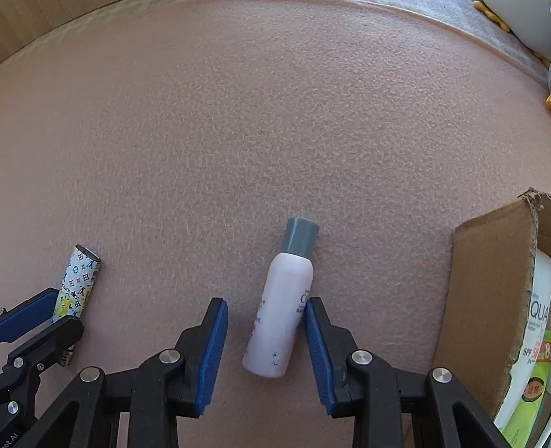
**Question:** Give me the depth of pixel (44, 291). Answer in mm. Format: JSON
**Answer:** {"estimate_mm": 125}

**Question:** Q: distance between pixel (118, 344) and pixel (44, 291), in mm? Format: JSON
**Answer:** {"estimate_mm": 65}

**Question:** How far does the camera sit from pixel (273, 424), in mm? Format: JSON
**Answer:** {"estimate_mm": 115}

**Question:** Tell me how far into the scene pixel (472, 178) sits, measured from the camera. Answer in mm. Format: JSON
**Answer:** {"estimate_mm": 134}

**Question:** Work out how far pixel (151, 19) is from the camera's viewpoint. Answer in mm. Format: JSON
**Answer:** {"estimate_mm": 188}

